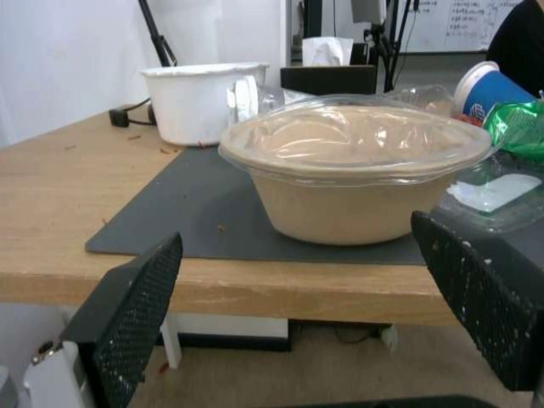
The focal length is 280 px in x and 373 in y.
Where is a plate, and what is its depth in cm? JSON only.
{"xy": [351, 170], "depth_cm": 16.4}
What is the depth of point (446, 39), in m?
2.252
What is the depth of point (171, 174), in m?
0.370
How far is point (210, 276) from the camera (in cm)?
20.6
